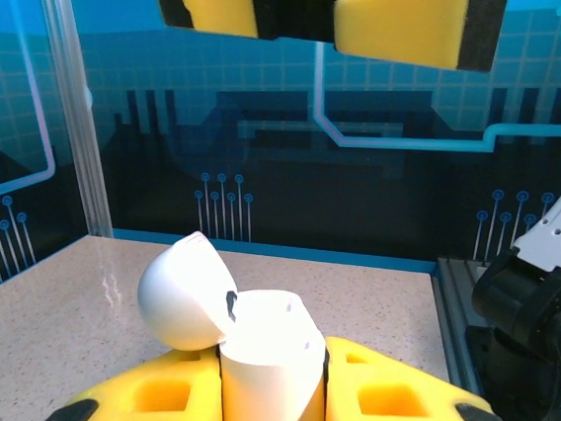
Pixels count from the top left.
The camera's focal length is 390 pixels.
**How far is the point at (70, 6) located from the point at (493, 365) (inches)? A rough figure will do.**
35

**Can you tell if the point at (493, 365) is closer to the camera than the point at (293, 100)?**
yes

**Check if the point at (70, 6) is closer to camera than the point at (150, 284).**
no

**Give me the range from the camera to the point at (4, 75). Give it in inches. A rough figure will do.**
26

